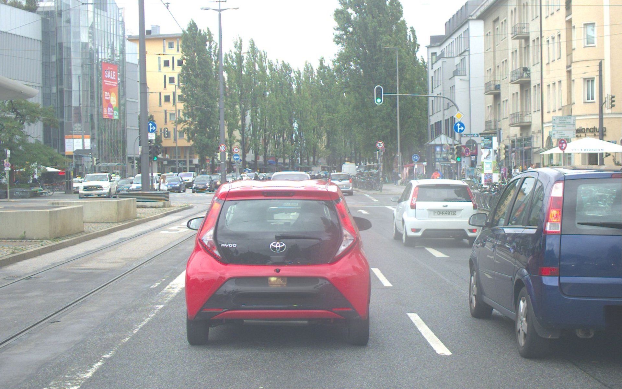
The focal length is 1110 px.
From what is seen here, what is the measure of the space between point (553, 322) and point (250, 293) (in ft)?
7.69

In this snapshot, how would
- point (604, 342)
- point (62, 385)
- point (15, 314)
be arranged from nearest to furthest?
point (62, 385)
point (604, 342)
point (15, 314)

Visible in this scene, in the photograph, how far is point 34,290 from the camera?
1446 cm

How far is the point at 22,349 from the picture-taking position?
9.61 m

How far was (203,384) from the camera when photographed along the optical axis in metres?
8.02

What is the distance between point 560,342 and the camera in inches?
333

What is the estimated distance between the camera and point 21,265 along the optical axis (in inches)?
734

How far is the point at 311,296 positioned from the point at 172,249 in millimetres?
13577

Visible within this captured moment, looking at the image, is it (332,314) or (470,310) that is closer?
(332,314)

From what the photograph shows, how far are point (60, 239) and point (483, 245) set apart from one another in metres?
9.03

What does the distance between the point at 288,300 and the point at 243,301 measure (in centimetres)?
36

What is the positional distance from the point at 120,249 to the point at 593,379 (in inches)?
603

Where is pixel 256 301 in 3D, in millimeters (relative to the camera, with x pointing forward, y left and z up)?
(9022, 426, -893)

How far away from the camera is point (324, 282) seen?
29.6 feet

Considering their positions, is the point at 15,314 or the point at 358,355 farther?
the point at 15,314

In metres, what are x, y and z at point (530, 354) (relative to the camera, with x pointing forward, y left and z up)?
(9.40, -1.88, -1.37)

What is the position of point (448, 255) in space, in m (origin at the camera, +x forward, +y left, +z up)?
(21.24, -2.68, -1.23)

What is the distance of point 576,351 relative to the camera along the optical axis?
32.2ft

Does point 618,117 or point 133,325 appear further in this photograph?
point 618,117

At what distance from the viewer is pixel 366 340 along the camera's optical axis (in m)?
9.16

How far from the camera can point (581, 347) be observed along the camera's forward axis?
8826mm

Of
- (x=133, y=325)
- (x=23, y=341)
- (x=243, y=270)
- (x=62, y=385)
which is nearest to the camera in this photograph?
(x=62, y=385)

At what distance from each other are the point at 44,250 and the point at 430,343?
1235cm
